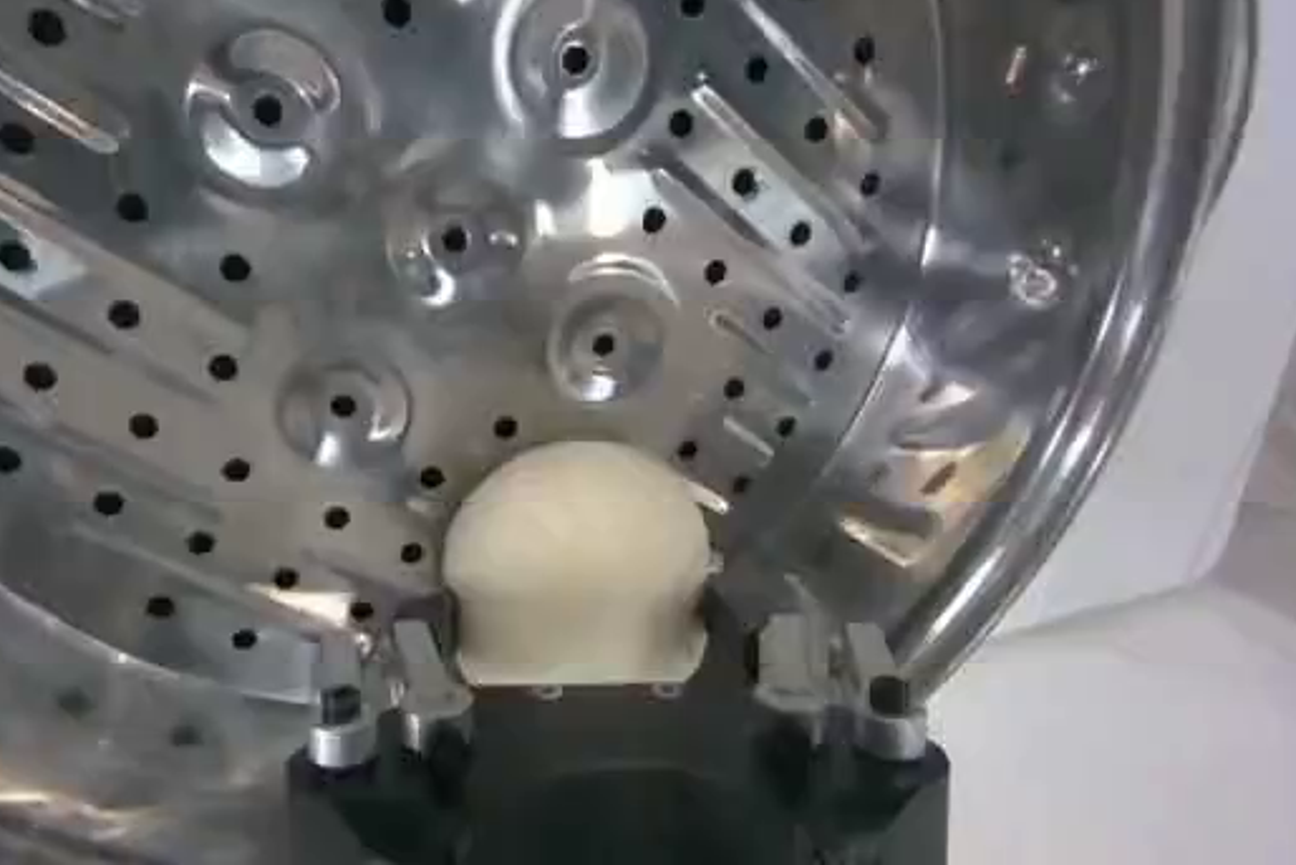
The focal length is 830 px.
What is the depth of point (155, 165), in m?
0.178
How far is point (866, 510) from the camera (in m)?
0.235
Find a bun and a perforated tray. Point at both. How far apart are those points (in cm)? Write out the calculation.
Bun: pixel (576, 561), depth ≈ 19.5 cm
Perforated tray: pixel (316, 316), depth ≈ 20.0 cm
Offset in the image plane ≈ 8.6 cm
Depth offset = 20.0 - 19.5 = 0.5 cm
Straight-line distance = √(offset in the image plane² + depth offset²) = √(8.6² + 0.5²) = 8.6 cm
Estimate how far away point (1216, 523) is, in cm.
58.5
